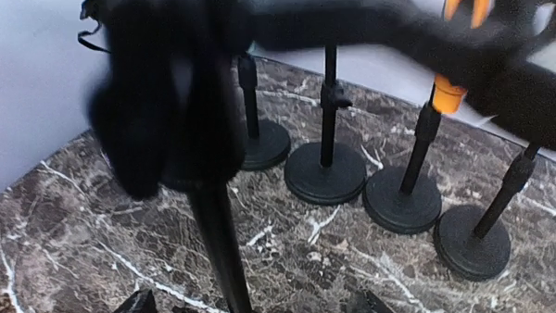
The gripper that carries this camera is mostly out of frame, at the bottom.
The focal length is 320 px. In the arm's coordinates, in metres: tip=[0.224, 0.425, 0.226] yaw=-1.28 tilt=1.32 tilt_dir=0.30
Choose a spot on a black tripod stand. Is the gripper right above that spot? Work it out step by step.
Black tripod stand: pixel (218, 230)
Spot straight below the gripper: below the picture
Error right in the picture ~ -0.008 m
Error up in the picture ~ 0.015 m
Picture right, in the arm's axes = (cos(yaw), sin(yaw)) = (cos(-1.28), sin(-1.28)) = (0.287, -0.958)
Picture up, in the arm's axes = (-sin(yaw), cos(yaw)) = (0.958, 0.287)
Move = error right * picture right + error up * picture up = -0.008 * (0.287, -0.958) + 0.015 * (0.958, 0.287) = (0.012, 0.012) m
New position = tip + move = (0.224, 0.425) + (0.012, 0.012) = (0.236, 0.437) m
Distance to move = sqrt(0.012**2 + 0.012**2) = 0.017 m
Lined up (within 0.02 m)? 0.017 < 0.02, so yes
